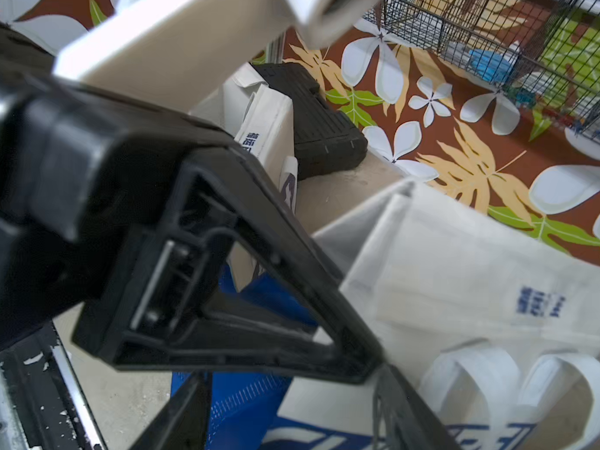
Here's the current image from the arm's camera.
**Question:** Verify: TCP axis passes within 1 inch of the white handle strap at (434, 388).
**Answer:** No

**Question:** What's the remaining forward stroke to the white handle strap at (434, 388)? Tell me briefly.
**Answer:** The white handle strap at (434, 388): 0.3 inches.

